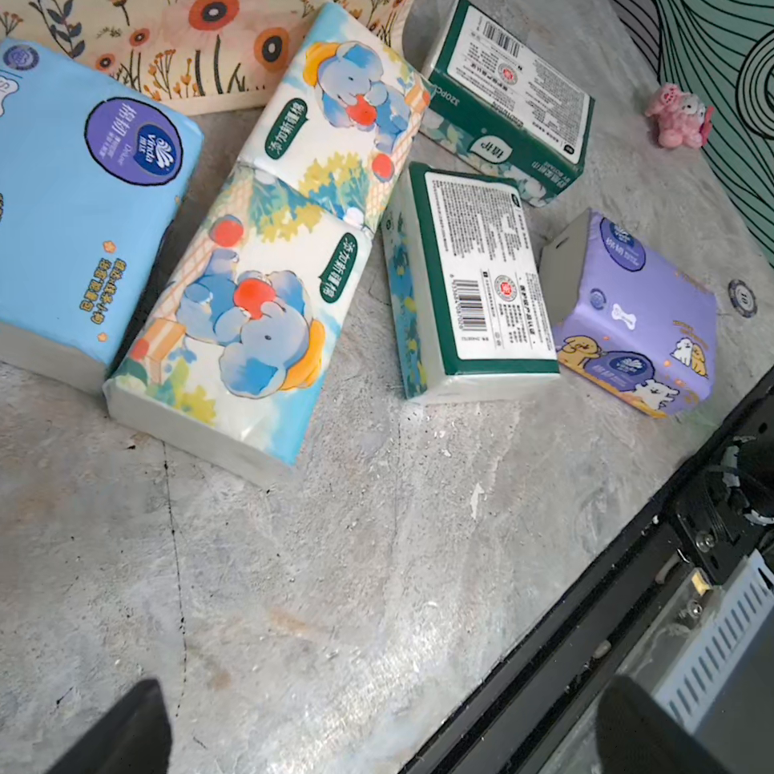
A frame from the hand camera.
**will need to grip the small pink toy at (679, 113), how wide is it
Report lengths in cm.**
7.0 centimetres

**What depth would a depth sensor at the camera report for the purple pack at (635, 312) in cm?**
39.4 centimetres

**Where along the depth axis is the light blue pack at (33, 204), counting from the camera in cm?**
24.5 centimetres

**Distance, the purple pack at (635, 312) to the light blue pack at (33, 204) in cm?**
37.6 centimetres

